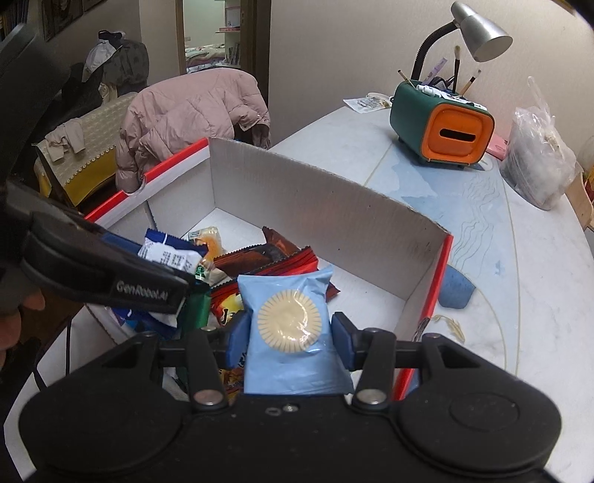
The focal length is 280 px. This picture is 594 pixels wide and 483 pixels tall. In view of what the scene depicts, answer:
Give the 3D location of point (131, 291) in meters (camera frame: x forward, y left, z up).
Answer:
(0.100, 0.066, -0.016)

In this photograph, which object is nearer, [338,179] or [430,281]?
[430,281]

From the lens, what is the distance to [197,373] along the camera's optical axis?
66mm

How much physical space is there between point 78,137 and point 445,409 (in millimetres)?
1711

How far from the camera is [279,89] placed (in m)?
1.074

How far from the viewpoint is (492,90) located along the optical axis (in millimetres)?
626

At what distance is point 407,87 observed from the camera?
444mm

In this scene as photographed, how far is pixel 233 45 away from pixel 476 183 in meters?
2.949

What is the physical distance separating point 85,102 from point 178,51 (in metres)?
0.775

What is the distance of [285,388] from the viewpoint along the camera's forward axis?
120mm

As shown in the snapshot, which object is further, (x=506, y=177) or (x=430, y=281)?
(x=506, y=177)

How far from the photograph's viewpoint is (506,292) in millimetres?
299

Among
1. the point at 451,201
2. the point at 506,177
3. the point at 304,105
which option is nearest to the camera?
the point at 451,201

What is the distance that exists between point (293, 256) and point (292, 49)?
3.570 ft

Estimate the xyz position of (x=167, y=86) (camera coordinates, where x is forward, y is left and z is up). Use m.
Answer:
(0.777, 0.441, 0.590)

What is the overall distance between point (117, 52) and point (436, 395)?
2.018 meters

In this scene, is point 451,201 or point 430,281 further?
point 451,201

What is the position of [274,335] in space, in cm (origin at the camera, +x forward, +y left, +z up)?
(13.6, 0.9, -4.1)

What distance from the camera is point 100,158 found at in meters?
1.302

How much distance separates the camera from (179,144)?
30.25 inches

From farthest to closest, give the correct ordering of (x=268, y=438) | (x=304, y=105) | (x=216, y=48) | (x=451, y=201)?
1. (x=216, y=48)
2. (x=304, y=105)
3. (x=451, y=201)
4. (x=268, y=438)

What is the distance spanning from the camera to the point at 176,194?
0.943ft

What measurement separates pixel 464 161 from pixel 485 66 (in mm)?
517
